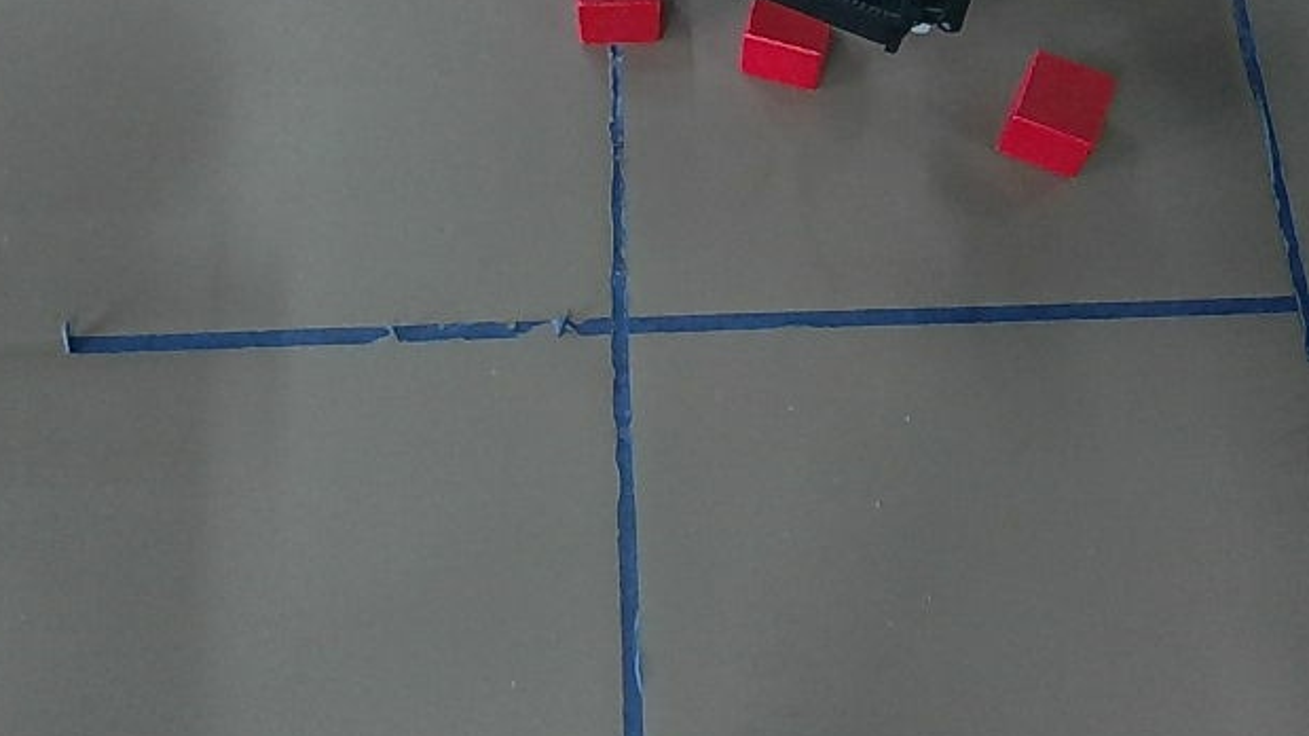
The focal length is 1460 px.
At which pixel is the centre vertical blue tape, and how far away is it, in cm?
(631, 599), 77.6 cm
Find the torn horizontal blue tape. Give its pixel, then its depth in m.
(229, 339), 0.820 m
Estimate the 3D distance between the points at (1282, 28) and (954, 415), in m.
0.342
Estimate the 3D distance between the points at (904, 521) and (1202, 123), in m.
0.314
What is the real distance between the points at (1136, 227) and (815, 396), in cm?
22.4
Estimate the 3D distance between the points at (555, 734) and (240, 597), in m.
0.180
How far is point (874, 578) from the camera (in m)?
0.784
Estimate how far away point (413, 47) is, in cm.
89.9
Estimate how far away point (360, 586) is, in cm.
77.2
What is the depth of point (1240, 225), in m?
0.878
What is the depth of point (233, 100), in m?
0.885
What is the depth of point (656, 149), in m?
0.880
